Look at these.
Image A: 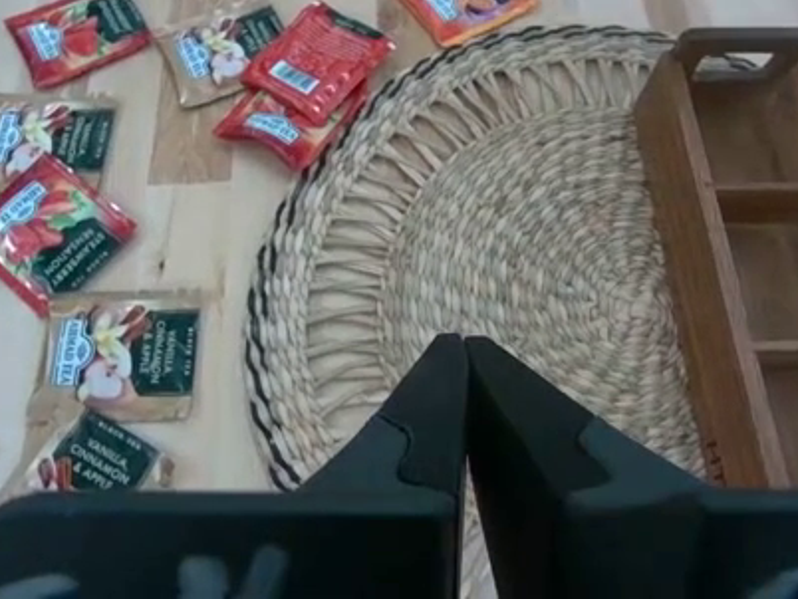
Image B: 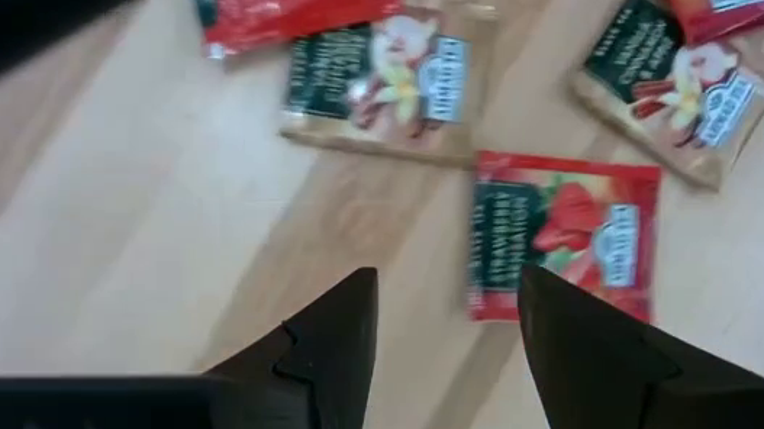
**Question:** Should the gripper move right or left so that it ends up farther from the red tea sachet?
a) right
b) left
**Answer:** b

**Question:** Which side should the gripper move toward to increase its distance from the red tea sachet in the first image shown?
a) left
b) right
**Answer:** b

